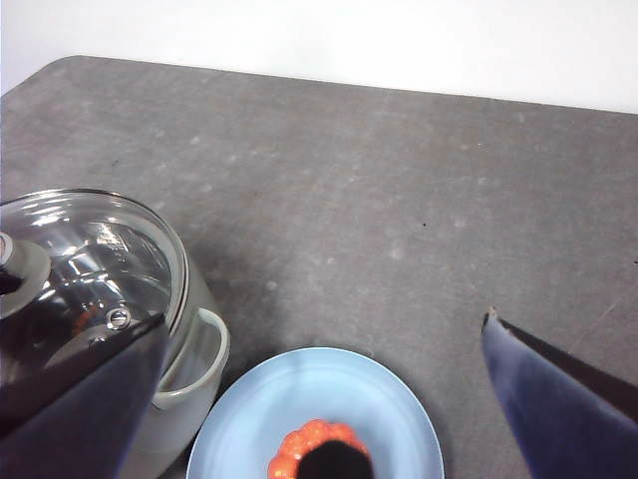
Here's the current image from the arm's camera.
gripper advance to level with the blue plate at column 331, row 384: 21.8 cm.
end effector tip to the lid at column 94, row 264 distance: 36.4 cm.
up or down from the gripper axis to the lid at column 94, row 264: Down.
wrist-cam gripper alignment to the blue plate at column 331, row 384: Right 0.5 cm and down 20.0 cm.
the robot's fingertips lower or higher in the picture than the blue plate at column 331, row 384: Higher.
